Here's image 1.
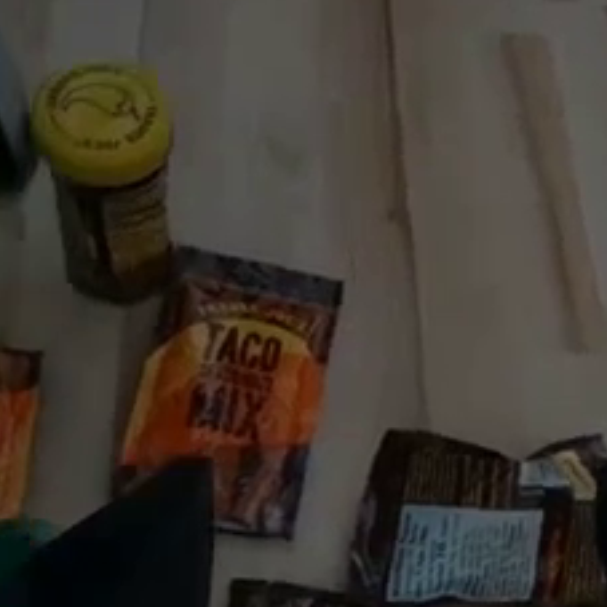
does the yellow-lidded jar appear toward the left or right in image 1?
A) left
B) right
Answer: A) left
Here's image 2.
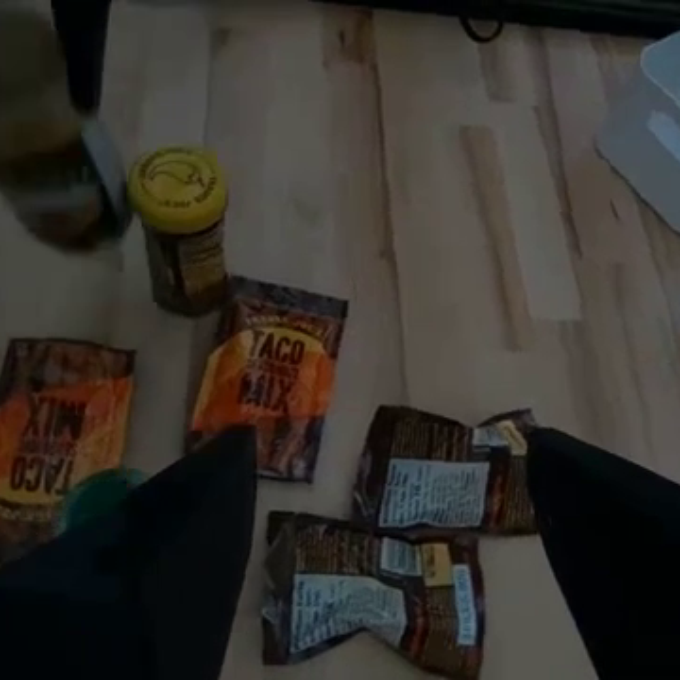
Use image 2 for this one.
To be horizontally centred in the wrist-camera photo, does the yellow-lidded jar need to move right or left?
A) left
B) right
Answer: B) right
